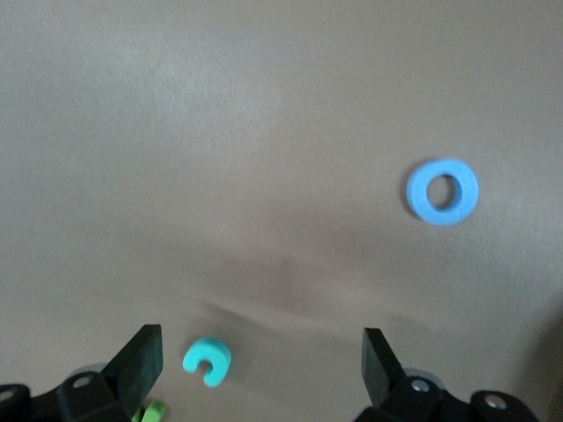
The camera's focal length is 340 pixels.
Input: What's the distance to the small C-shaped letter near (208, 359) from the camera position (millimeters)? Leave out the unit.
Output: 185
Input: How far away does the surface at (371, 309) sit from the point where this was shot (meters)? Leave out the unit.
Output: 0.185
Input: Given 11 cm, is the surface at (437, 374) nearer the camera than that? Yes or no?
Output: No
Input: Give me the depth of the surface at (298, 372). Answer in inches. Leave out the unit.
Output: 7.6
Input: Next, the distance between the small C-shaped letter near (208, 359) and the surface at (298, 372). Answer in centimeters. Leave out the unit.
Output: 5.1
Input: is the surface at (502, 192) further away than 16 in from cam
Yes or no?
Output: No
